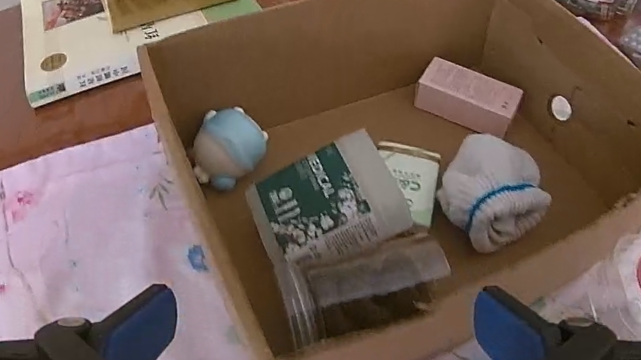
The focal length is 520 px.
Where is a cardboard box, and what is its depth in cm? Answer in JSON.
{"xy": [577, 34], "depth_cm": 33.4}
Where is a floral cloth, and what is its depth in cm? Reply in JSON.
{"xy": [17, 231], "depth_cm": 31.8}
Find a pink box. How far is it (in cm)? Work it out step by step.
Position in the image: (469, 94)
Edges: (419, 79), (514, 117)
Apparent size = sqrt((514 - 419)^2 + (117 - 79)^2) = 102 px
Physical size ≈ 7.9 cm
Depth = focal length * physical size / apparent size = 520 * 7.9 / 102 = 40.3 cm
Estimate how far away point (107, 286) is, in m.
0.300
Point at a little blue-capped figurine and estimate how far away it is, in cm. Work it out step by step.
Position in the image: (227, 146)
Edges: (201, 125), (249, 173)
Apparent size = sqrt((249 - 201)^2 + (173 - 125)^2) = 68 px
Physical size ≈ 4.5 cm
Depth = focal length * physical size / apparent size = 520 * 4.5 / 68 = 34.4 cm
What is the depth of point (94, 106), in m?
0.411
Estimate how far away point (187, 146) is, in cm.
36.4
